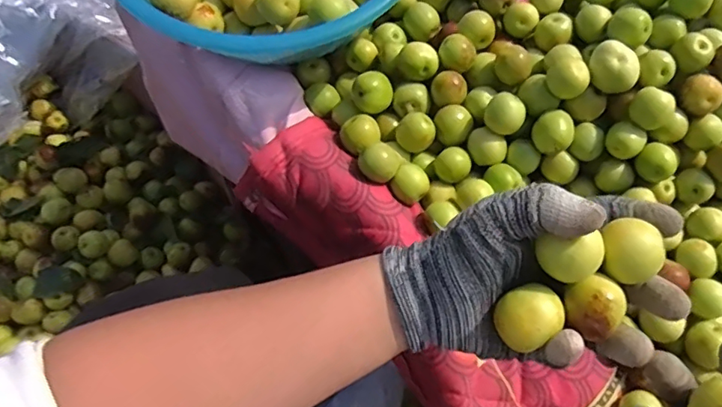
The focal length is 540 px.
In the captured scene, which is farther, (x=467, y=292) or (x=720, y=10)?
(x=720, y=10)

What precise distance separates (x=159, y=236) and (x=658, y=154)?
64.8 cm

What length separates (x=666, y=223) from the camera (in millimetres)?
279

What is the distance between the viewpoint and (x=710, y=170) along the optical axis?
426mm

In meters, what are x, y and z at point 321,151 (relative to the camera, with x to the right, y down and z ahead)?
(-0.031, -0.045, 0.459)

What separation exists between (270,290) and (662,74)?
0.350 meters

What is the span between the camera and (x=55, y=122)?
2.787ft

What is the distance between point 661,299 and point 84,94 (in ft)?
2.670

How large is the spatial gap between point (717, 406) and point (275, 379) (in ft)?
0.731

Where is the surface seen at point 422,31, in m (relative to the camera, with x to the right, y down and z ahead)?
(0.060, -0.163, 0.500)

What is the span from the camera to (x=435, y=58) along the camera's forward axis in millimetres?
462

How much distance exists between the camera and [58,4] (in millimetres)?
770

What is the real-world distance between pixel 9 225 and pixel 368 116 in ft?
1.931

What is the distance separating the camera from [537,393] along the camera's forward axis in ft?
1.350

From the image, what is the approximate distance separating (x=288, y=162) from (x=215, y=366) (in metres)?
0.217

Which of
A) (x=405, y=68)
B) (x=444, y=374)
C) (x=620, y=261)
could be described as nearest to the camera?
(x=620, y=261)

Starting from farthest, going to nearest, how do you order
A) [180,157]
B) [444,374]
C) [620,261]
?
1. [180,157]
2. [444,374]
3. [620,261]

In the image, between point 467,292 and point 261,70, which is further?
point 261,70

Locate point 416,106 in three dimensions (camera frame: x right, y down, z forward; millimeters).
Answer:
(50, -85, 468)

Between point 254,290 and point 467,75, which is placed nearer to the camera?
point 254,290

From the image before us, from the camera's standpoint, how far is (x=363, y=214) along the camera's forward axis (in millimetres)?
435

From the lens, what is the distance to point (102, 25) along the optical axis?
0.773 meters

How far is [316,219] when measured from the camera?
46.0 centimetres
